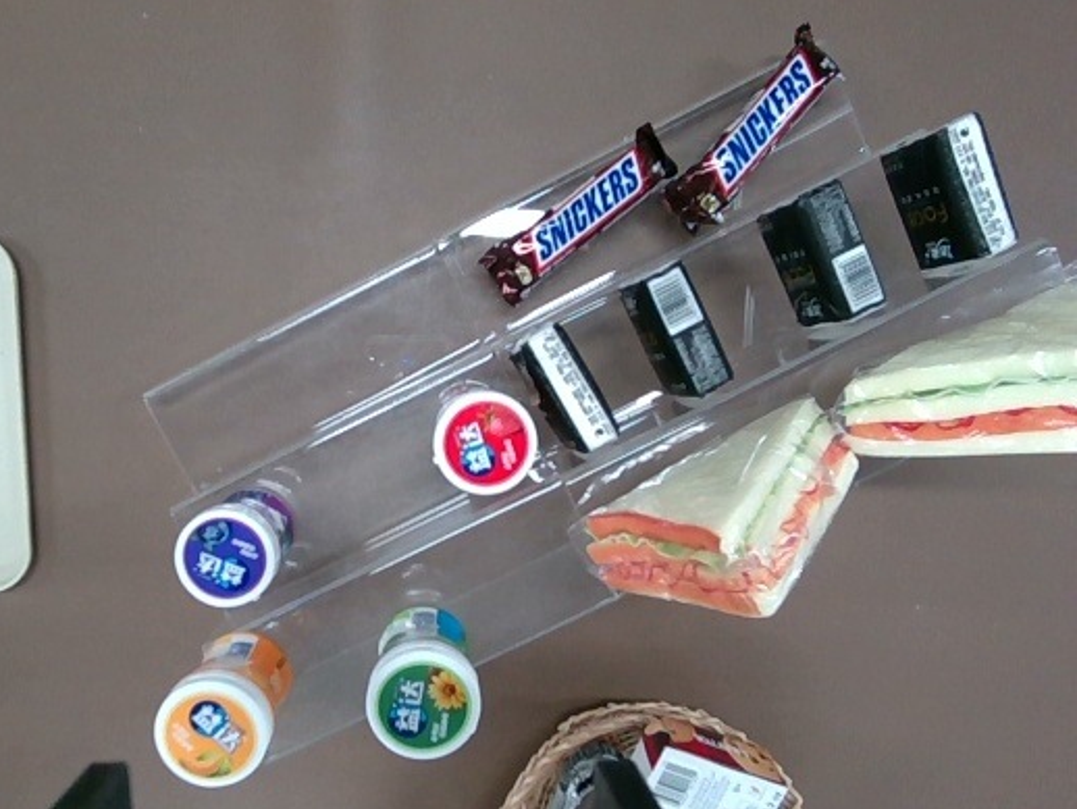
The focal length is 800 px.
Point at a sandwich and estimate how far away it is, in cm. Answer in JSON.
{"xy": [718, 533], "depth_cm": 34.2}
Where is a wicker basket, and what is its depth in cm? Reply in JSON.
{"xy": [616, 722], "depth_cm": 56.2}
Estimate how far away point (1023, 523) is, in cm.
59.4
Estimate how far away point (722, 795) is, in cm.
49.6
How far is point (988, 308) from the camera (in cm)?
44.0
